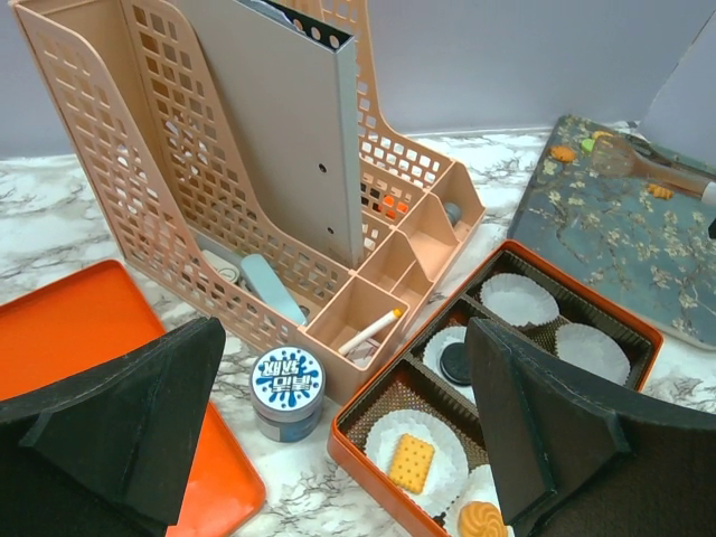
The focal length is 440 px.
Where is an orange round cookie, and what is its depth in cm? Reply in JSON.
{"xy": [481, 519], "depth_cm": 36.8}
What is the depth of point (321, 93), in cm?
28.6
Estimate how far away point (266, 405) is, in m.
0.357
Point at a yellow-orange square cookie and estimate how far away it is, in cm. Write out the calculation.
Position in the image: (411, 461)
Edges: (394, 458), (428, 469)
Size in pixels = sqrt((428 - 394)^2 + (469 - 458)^2) = 36 px
Real size: about 3.2 cm
Depth = focal length * real size / size in pixels = 440 * 3.2 / 36 = 39.1 cm
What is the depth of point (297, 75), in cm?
28.9
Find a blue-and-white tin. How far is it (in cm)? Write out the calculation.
Position in the image: (286, 379)
Edges: (287, 347), (287, 441)
Size in pixels = 441 - 347 = 94 px
Real size: about 8.4 cm
Depth = focal length * real size / size in pixels = 440 * 8.4 / 94 = 39.3 cm
